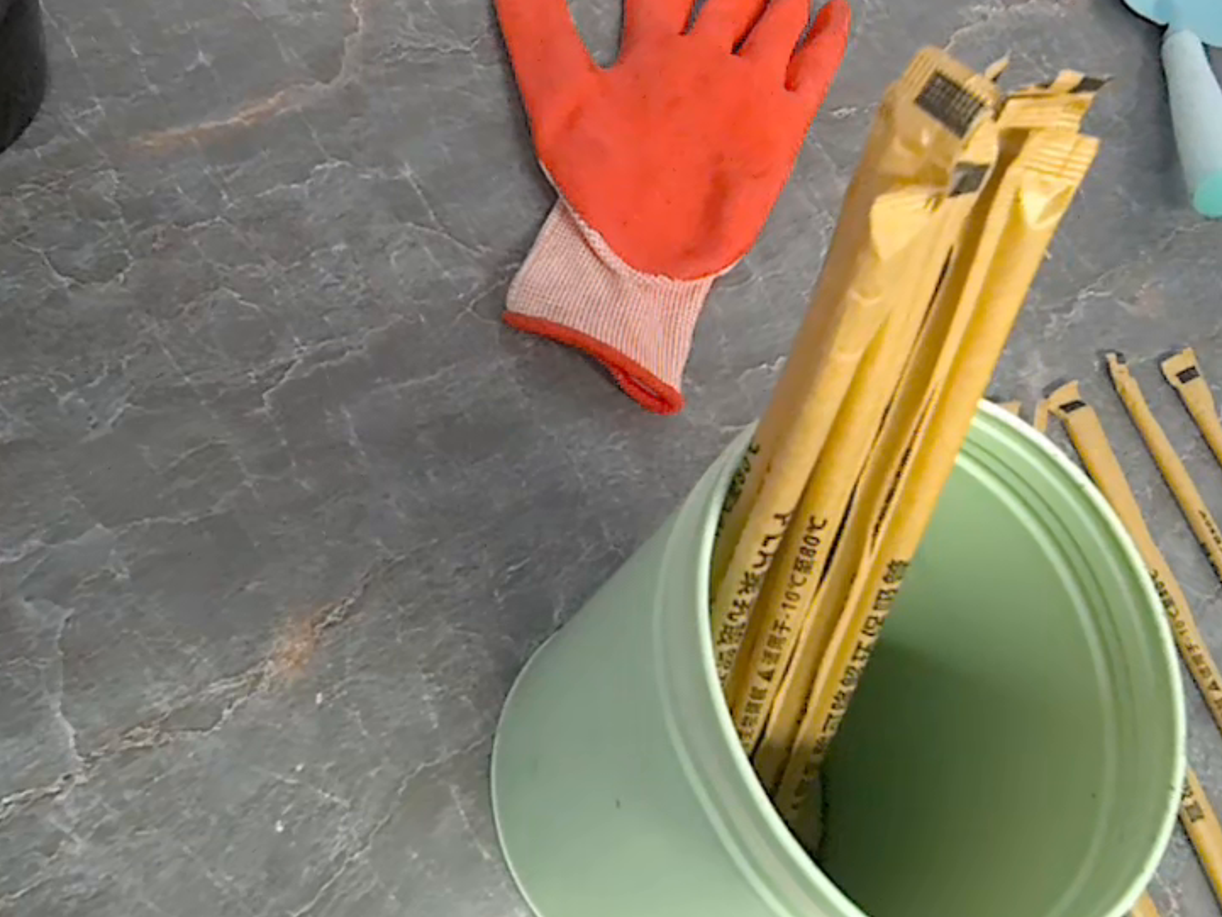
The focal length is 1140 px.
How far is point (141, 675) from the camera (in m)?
0.317
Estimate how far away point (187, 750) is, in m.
0.313
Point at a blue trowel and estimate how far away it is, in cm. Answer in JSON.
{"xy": [1185, 14], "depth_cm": 56.1}
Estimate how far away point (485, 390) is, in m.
0.382
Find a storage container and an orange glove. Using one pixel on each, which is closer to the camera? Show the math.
Storage container: at (624, 792), depth ≈ 23.0 cm
Orange glove: at (666, 104), depth ≈ 43.8 cm
Depths: 23.0 < 43.8
Closer to the camera: storage container
